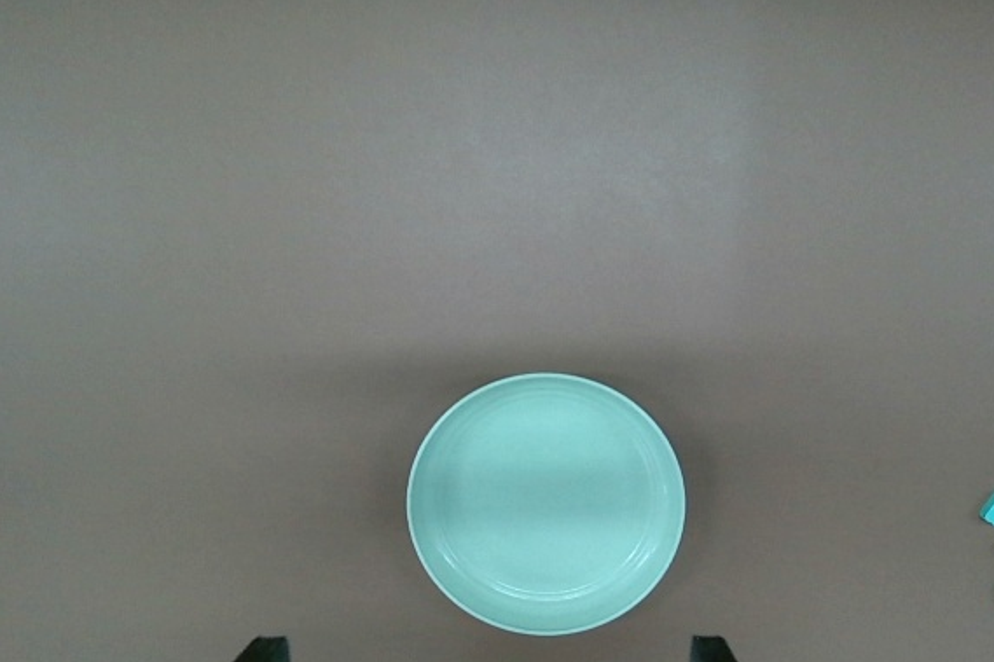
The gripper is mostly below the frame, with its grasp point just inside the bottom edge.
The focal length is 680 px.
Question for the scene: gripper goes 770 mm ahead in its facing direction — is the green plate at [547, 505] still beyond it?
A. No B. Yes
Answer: A
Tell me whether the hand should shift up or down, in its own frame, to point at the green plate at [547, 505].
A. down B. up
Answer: A
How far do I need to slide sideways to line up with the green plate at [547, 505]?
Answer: right: 1.9 cm
